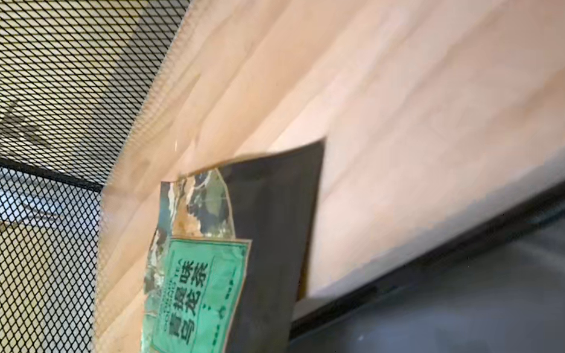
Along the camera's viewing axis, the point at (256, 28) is 143 mm out.
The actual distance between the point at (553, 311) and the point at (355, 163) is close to 41 mm.
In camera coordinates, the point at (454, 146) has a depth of 72 mm.
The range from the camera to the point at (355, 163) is 90 mm.
